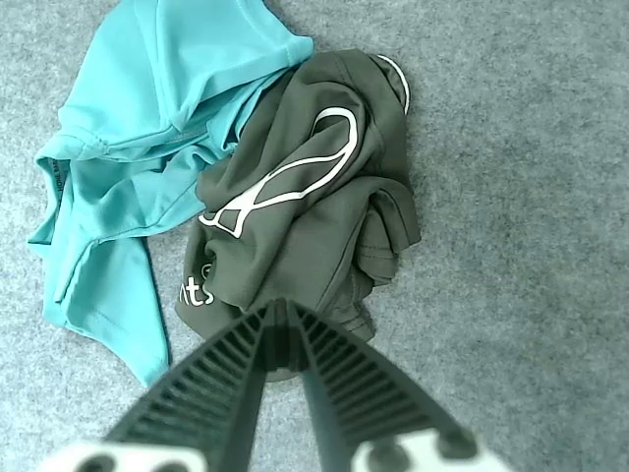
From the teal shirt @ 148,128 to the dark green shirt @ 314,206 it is ninety-seven millimetres.
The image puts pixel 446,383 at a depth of two hundred seventy millimetres.
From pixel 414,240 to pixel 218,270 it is one hundred eight millimetres.
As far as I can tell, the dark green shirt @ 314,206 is two hundred twenty-five millimetres from the camera.
